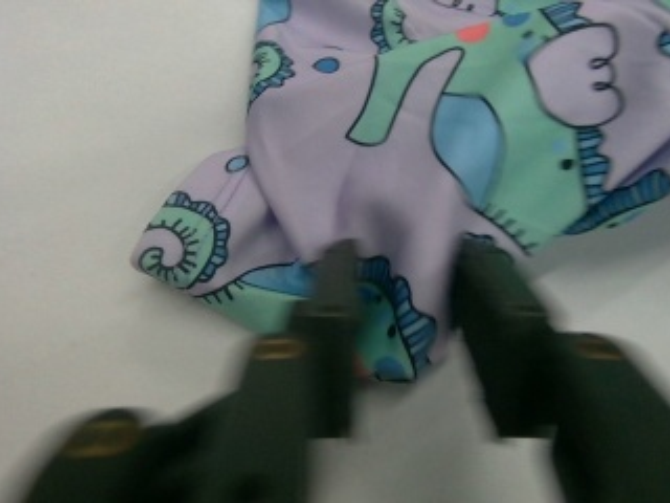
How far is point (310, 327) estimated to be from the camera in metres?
0.069

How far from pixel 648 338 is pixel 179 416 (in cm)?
12.0

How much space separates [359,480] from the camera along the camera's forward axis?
98 mm

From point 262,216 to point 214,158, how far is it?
2.1 cm

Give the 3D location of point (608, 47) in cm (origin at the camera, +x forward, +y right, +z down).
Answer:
(9.6, 6.0, -4.5)

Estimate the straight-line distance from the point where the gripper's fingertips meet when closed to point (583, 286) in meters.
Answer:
0.054

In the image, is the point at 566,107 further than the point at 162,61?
No

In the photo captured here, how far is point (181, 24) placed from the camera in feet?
0.514

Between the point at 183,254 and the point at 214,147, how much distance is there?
0.051 meters

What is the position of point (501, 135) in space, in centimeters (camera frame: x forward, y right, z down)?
(9.7, 3.6, -2.5)

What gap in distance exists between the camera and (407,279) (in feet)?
0.292

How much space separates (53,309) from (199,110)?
0.069m

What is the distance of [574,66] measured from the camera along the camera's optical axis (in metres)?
0.097

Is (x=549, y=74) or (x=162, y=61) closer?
(x=549, y=74)

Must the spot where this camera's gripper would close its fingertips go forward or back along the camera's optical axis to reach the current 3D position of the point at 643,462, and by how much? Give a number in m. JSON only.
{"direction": "back", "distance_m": 0.067}

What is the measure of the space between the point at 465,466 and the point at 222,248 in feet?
0.236

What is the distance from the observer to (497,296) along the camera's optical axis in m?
0.073

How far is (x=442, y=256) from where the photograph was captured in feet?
0.292

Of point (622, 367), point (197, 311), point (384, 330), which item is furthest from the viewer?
point (197, 311)

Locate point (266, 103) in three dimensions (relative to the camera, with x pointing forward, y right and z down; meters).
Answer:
(0.113, -0.017, -0.037)

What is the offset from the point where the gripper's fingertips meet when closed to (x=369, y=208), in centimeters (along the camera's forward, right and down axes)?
(-1.6, -0.9, -1.6)

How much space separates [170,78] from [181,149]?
0.029 meters

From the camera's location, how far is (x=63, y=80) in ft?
0.464

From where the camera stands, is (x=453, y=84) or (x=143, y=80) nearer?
(x=453, y=84)

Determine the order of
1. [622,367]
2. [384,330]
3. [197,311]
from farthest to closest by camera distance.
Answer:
[197,311], [384,330], [622,367]

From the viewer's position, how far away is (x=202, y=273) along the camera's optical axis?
9.3 centimetres

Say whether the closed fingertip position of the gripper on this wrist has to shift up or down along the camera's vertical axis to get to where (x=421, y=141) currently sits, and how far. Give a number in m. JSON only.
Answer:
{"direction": "up", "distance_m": 0.031}
